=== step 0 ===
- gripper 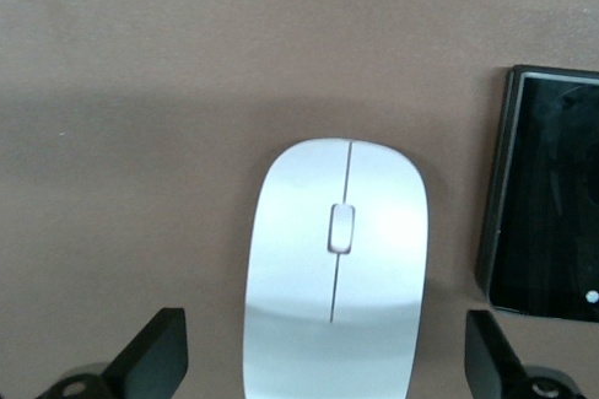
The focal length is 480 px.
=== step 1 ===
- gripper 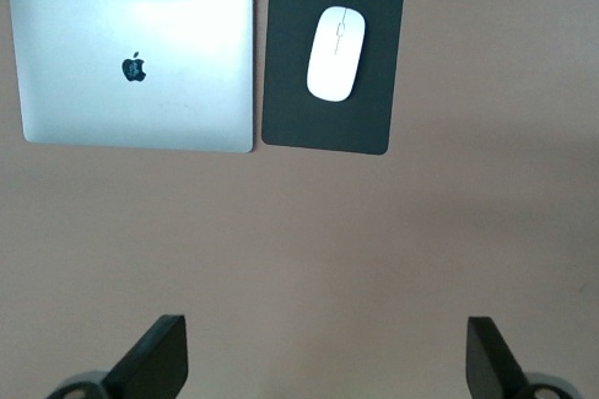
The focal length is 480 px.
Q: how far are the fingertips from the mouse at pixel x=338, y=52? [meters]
approx. 0.450 m
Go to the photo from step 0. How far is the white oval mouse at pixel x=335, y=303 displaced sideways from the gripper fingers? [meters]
right by 0.004 m
